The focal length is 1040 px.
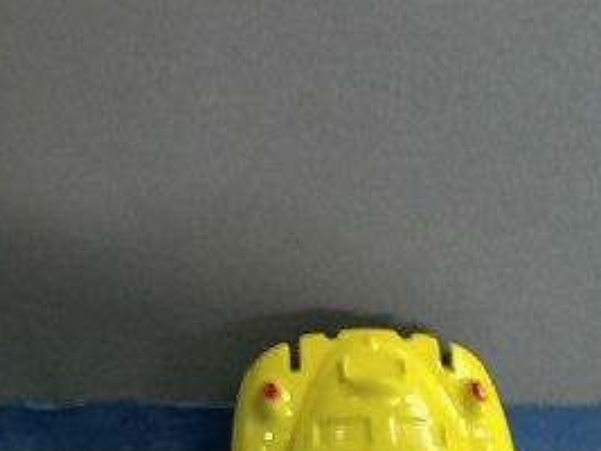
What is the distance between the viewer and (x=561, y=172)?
0.577 feet

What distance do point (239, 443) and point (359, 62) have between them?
0.063 metres

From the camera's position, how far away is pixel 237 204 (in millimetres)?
173

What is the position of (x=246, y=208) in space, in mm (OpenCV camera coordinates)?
(-9, -3, 173)

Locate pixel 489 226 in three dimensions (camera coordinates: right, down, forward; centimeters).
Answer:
(3.2, 0.0, 17.7)

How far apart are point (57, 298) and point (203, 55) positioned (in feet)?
0.157

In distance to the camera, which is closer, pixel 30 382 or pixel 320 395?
pixel 320 395

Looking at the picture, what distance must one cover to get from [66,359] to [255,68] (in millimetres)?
59

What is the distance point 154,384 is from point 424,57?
0.072 meters

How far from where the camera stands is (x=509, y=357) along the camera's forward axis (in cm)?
18.4

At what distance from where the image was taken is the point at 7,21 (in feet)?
0.534

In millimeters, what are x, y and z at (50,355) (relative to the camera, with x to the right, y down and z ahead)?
(-42, 22, 178)

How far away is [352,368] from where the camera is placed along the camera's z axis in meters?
0.161

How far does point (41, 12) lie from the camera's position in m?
0.163

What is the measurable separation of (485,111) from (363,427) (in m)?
0.055

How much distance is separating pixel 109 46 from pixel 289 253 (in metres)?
0.046

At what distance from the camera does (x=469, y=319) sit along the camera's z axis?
0.595ft

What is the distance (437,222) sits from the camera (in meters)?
0.176

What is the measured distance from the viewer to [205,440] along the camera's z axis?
184 mm
